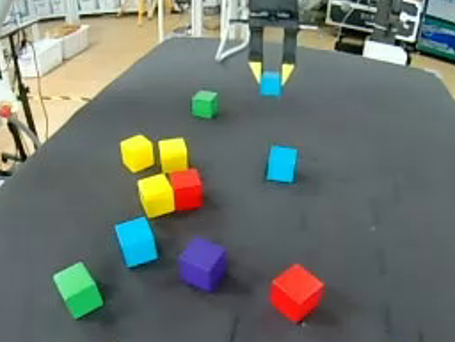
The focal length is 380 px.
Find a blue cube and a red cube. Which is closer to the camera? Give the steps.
Blue cube: at (134, 234), depth ≈ 32.1 cm
Red cube: at (295, 293), depth ≈ 29.0 cm
Comparison: 29.0 < 32.1
Closer to the camera: red cube
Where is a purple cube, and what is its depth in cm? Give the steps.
Location: (205, 260)
Endpoints: (192, 285), (213, 244)
Apparent size = √((213 − 192)² + (285 − 244)²) = 46 px
Real size ≈ 4.0 cm
Distance = focal length × real size ÷ apparent size = 380 × 4.0 ÷ 46 = 33.0 cm
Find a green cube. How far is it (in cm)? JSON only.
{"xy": [79, 289], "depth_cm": 27.0}
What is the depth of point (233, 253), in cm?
34.9
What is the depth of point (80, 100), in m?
2.281
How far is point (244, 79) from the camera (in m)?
0.661
